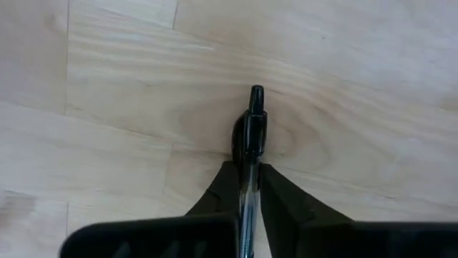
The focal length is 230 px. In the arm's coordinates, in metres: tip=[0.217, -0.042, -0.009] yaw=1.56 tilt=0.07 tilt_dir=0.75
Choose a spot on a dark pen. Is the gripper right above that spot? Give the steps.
Dark pen: at (250, 136)
Spot straight below the gripper: (251, 169)
Error right in the image ~ -0.002 m
Error up in the image ~ 0.019 m
Image right, in the arm's axes = (cos(yaw), sin(yaw)) = (cos(1.56), sin(1.56)) = (0.011, 1.000)
Image up, in the arm's axes = (-sin(yaw), cos(yaw)) = (-1.000, 0.011)
Move = error right * image right + error up * image up = -0.002 * (0.011, 1.000) + 0.019 * (-1.000, 0.011) = (-0.019, -0.002) m
New position = tip + move = (0.217, -0.042) + (-0.019, -0.002) = (0.198, -0.044) m
Length of the move = sqrt((-0.019)**2 + (-0.002)**2) = 0.019 m
Lined up (within 0.02 m)? 0.019 < 0.02, so yes
